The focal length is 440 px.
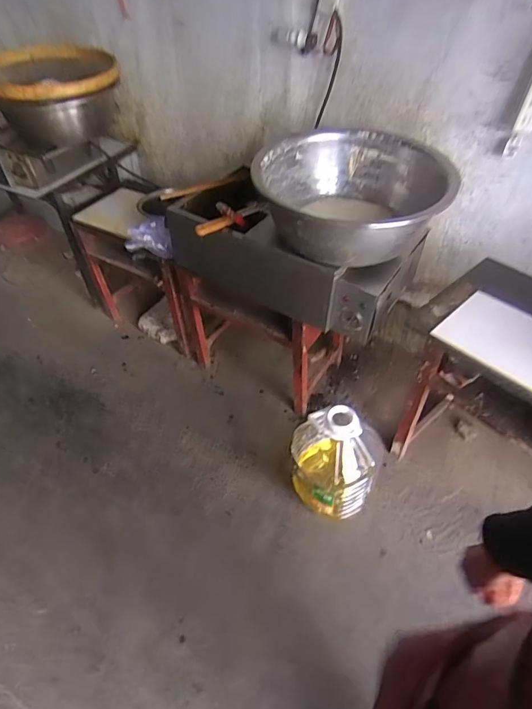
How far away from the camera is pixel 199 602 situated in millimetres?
1266

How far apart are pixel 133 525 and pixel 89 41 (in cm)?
175.1

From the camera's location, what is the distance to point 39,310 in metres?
2.062

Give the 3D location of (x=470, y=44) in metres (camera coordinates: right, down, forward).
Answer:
(0.528, -0.803, 1.135)

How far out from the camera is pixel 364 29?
1.233 meters

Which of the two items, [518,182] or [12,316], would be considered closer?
[518,182]

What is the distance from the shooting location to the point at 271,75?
54.67 inches

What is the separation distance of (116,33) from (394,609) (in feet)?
6.746

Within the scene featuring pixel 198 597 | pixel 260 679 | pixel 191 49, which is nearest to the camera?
pixel 260 679

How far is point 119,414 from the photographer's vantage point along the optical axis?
173.0 centimetres

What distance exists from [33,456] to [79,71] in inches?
54.55

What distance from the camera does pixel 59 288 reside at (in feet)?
7.614

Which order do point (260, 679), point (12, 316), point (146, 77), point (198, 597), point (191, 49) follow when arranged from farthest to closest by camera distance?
1. point (12, 316)
2. point (146, 77)
3. point (191, 49)
4. point (198, 597)
5. point (260, 679)

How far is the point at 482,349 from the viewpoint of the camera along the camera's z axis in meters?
1.104

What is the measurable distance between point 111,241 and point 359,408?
3.795 ft

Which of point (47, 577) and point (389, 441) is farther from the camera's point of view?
point (389, 441)

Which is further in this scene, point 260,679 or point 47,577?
point 47,577

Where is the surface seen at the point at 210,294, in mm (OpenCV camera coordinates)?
(-194, -209, 1521)

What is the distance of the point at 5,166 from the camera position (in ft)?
4.972

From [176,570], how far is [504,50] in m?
1.671

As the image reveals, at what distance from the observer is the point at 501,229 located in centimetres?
135.3

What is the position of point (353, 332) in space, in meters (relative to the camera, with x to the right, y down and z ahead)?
(0.248, -0.062, 1.250)

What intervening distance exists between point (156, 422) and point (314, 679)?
0.957 metres
